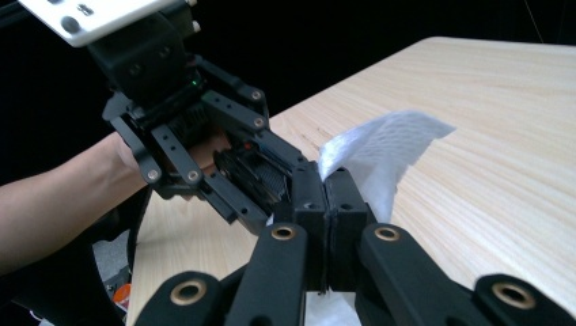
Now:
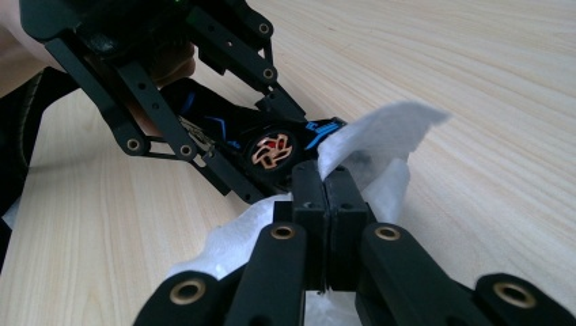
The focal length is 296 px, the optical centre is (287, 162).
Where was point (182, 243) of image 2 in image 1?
out of view
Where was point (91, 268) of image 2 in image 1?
out of view
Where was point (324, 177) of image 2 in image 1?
moved
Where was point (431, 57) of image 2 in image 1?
[497, 175]
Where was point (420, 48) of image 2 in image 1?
[485, 163]
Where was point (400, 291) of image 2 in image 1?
on the gripper
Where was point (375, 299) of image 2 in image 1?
on the gripper
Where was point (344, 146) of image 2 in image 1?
moved
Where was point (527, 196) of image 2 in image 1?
out of view
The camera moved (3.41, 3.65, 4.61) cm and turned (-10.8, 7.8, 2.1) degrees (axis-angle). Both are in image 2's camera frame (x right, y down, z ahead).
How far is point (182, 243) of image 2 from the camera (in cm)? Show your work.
Match in image 1: out of view, so can't triangulate
Depth by eye ≈ 18.2 cm
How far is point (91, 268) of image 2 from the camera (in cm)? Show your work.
Match in image 1: out of view, so can't triangulate
Depth by eye ≈ 19.1 cm
